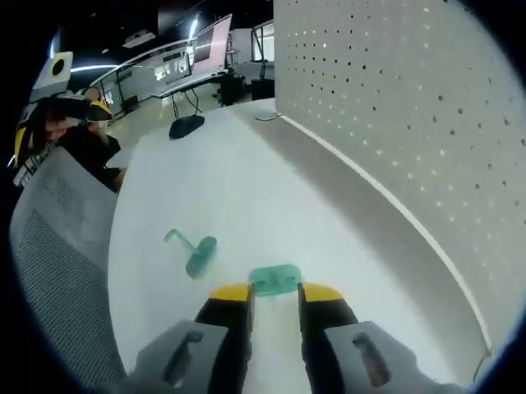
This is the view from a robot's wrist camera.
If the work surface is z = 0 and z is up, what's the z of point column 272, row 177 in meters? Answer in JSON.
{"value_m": 0.00}

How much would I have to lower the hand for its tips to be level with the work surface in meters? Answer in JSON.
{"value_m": 0.02}

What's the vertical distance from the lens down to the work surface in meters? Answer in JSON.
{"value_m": 0.15}

